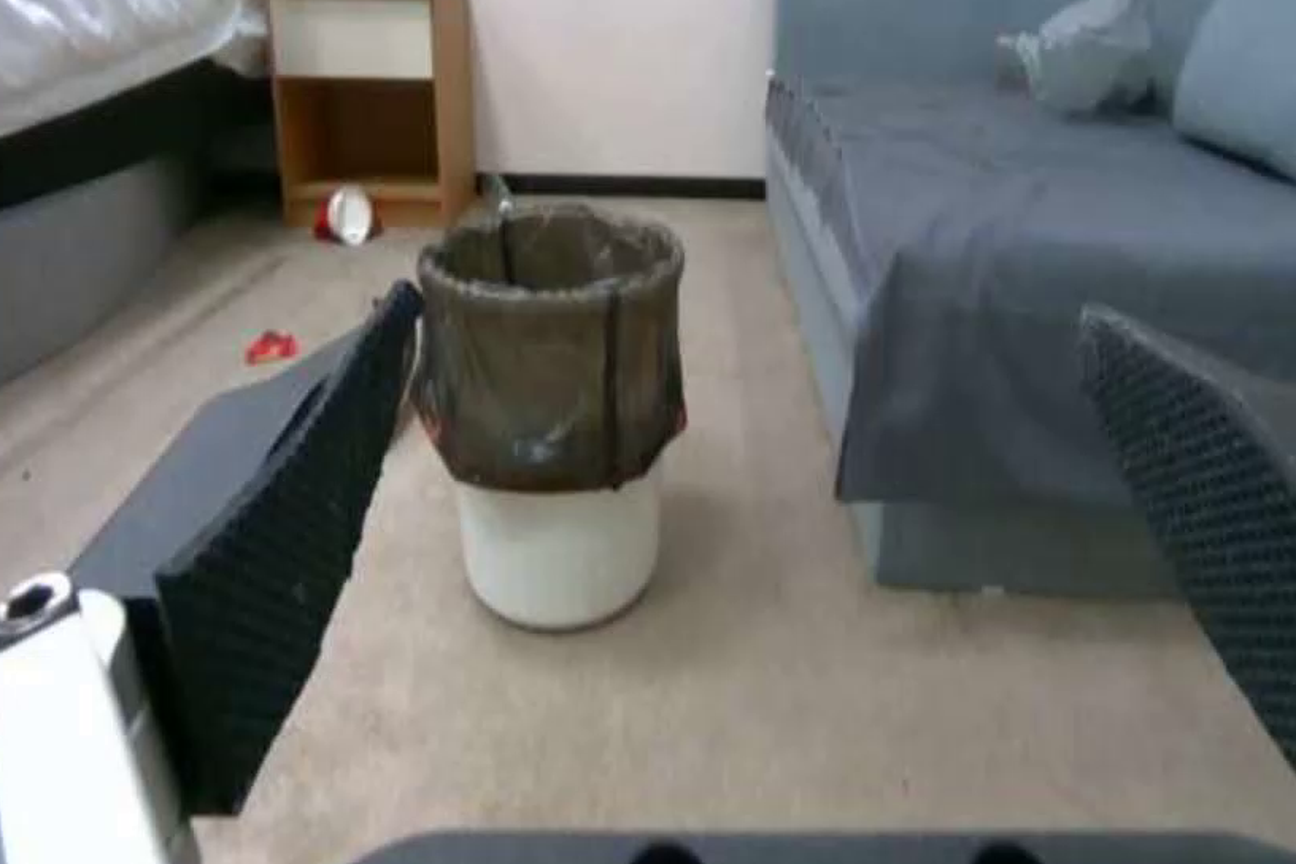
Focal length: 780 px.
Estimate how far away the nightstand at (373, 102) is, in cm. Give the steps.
True span ≈ 42.7 cm
Opposite edges: (275, 102), (470, 102)
Span in the image = 470 - 275 = 195 px
Distance from the camera = focal length * true span / span in the image = 780 * 42.7 / 195 = 170.8 cm
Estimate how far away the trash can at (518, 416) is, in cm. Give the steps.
True span ≈ 23.2 cm
Opposite edges: (423, 418), (683, 415)
Span in the image = sqrt((683 - 423)^2 + (418 - 415)^2) = 260 px
Distance from the camera = focal length * true span / span in the image = 780 * 23.2 / 260 = 69.6 cm
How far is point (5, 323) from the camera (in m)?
1.09
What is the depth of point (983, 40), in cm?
182.1
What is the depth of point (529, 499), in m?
0.66
